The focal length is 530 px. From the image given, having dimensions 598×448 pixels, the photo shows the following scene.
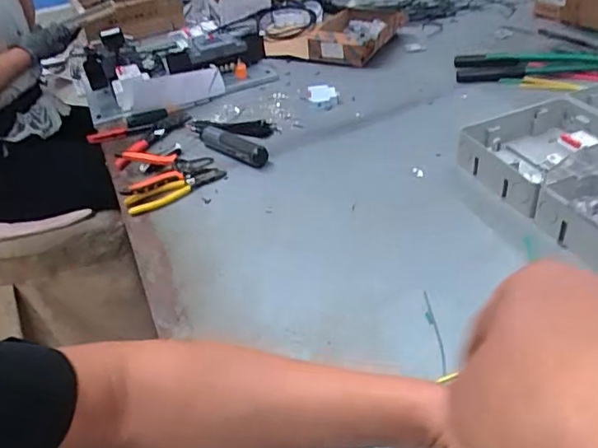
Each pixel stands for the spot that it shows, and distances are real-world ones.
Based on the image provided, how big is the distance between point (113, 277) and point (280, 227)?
2.075 feet

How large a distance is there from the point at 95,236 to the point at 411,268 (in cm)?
73.2

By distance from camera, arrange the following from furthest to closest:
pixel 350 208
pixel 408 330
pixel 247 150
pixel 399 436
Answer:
1. pixel 247 150
2. pixel 350 208
3. pixel 408 330
4. pixel 399 436

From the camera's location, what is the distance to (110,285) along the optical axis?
122.3 cm

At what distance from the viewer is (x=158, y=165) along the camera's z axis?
0.878 metres

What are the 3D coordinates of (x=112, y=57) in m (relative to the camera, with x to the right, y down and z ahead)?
(-0.383, -0.342, 1.080)

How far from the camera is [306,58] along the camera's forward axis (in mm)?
1176

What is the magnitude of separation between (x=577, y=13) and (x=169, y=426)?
52.32 inches

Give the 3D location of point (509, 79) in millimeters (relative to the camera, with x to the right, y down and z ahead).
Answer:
(406, -279, 1015)

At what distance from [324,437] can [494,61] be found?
35.25 inches

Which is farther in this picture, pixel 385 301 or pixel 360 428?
pixel 385 301

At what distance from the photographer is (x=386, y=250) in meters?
0.689

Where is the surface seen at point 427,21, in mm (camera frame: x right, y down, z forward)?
(313, -491, 1279)

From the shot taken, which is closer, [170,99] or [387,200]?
[387,200]

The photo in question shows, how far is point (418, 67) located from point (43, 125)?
0.812 m

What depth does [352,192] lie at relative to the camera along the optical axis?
768mm

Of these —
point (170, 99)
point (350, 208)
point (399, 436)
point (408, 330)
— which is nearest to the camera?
point (399, 436)

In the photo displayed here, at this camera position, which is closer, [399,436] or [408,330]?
[399,436]

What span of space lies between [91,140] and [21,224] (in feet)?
0.873

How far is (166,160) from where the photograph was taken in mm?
881

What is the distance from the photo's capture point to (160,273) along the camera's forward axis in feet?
2.302

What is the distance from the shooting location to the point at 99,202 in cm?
115.6

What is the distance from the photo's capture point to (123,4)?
4.639 ft
